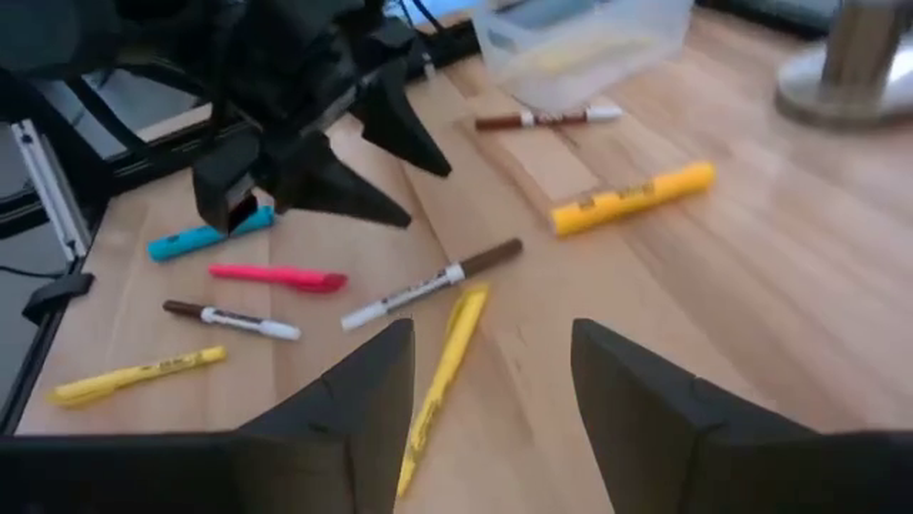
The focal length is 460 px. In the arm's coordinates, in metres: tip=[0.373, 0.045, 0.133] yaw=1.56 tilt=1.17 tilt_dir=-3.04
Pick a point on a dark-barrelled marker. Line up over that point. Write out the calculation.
Dark-barrelled marker: pixel (461, 270)
Where the gripper would land: below the image
Offset right in the image ≈ -0.039 m
Offset up in the image ≈ 0.158 m
Image right, in the arm's axes = (cos(yaw), sin(yaw)) = (cos(1.56), sin(1.56)) = (0.011, 1.000)
Image up, in the arm's axes = (-sin(yaw), cos(yaw)) = (-1.000, 0.011)
Move = offset right · image right + offset up · image up = -0.039 · (0.011, 1.000) + 0.158 · (-1.000, 0.011) = (-0.158, -0.037) m
Goal = tip + move = (0.373, 0.045) + (-0.158, -0.037) = (0.215, 0.008) m
Distance to move = √((-0.158)² + (-0.037)²) = 0.162 m
Already lined up (within 0.02 m)? 0.162 ≥ 0.02, so no
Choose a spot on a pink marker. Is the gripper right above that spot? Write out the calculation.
Pink marker: pixel (308, 280)
Where the gripper would land: below the image
Offset right in the image ≈ -0.156 m
Offset up in the image ≈ 0.171 m
Image right, in the arm's axes = (cos(yaw), sin(yaw)) = (cos(1.56), sin(1.56)) = (0.011, 1.000)
Image up, in the arm's axes = (-sin(yaw), cos(yaw)) = (-1.000, 0.011)
Move = offset right · image right + offset up · image up = -0.156 · (0.011, 1.000) + 0.171 · (-1.000, 0.011) = (-0.173, -0.154) m
Goal = tip + move = (0.373, 0.045) + (-0.173, -0.154) = (0.200, -0.109) m
Distance to move = √((-0.173)² + (-0.154)²) = 0.232 m
Lined up (within 0.02 m)? 0.232 ≥ 0.02, so no
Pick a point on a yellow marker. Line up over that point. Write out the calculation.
Yellow marker: pixel (614, 204)
Where the gripper would land: below the image
Offset right in the image ≈ 0.072 m
Offset up in the image ≈ 0.191 m
Image right, in the arm's axes = (cos(yaw), sin(yaw)) = (cos(1.56), sin(1.56)) = (0.011, 1.000)
Image up, in the arm's axes = (-sin(yaw), cos(yaw)) = (-1.000, 0.011)
Move = offset right · image right + offset up · image up = 0.072 · (0.011, 1.000) + 0.191 · (-1.000, 0.011) = (-0.190, 0.074) m
Goal = tip + move = (0.373, 0.045) + (-0.190, 0.074) = (0.183, 0.119) m
Distance to move = √((-0.190)² + 0.074²) = 0.204 m
Already lined up (within 0.02 m)? 0.204 ≥ 0.02, so no
